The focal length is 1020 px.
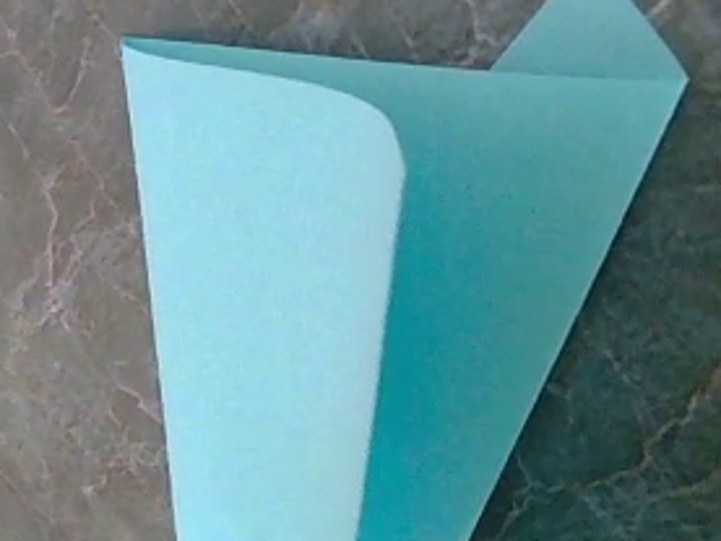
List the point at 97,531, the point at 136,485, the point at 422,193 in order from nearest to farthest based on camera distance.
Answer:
the point at 422,193
the point at 136,485
the point at 97,531

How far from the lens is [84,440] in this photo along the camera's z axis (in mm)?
187

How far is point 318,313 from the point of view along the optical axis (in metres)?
0.116

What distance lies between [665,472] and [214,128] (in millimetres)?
64

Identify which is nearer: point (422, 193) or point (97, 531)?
point (422, 193)

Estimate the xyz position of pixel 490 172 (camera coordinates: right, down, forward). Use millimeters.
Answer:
(12, -9, 93)

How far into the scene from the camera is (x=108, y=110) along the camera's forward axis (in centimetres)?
14.3

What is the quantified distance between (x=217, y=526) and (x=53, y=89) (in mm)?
70

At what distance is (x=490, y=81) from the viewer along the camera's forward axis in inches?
3.62

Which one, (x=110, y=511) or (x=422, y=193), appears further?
(x=110, y=511)

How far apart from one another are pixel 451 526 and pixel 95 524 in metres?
0.106

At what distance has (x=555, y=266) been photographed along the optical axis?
92mm

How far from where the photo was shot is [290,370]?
0.124 metres

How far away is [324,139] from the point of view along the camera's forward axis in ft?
0.350

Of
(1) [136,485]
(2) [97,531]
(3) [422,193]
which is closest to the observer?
(3) [422,193]

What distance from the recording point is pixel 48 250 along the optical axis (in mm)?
172

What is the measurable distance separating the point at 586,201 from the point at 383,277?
0.025 meters

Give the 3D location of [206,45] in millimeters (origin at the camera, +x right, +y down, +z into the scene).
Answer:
(-18, -26, 121)

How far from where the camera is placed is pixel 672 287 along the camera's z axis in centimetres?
8.6

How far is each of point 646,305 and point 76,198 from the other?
10.0 cm

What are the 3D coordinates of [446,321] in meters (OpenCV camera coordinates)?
(0.009, 0.005, 0.102)
